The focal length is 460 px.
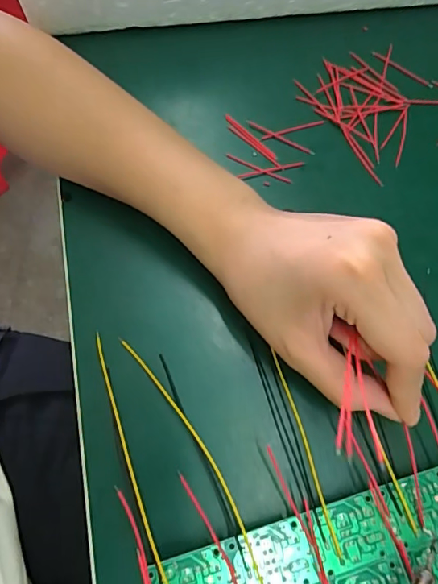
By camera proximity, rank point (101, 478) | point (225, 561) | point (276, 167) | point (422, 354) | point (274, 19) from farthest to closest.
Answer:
point (274, 19), point (276, 167), point (101, 478), point (225, 561), point (422, 354)

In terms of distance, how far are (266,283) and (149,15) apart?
226 mm

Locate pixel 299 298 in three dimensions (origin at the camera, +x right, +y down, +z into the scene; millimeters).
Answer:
(34, 1, 198)

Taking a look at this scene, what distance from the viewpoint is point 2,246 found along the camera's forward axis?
1.087m

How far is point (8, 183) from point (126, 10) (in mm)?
963

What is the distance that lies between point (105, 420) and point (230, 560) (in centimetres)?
8.4

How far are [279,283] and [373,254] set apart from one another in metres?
0.041

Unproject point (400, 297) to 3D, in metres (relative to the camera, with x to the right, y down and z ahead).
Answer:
(0.071, 0.001, 0.183)

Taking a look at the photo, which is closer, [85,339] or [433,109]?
[85,339]

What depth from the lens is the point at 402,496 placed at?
215 mm

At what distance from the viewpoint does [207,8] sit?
1.003 ft

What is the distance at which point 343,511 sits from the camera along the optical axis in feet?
0.700

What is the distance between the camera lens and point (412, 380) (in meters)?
0.192

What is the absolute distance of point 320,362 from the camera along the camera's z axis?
0.209m

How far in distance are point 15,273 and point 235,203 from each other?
960mm

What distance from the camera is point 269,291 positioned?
0.206 metres

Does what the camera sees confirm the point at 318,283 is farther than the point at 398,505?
No

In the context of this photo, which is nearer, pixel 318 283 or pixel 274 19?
pixel 318 283

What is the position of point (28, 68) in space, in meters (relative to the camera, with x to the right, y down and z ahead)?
(-0.099, -0.118, 0.233)

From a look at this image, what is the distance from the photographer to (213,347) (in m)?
0.249

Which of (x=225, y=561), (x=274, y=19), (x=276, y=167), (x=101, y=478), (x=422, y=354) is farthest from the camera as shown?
(x=274, y=19)

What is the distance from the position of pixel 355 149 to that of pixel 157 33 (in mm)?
168

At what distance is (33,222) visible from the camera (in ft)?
3.631
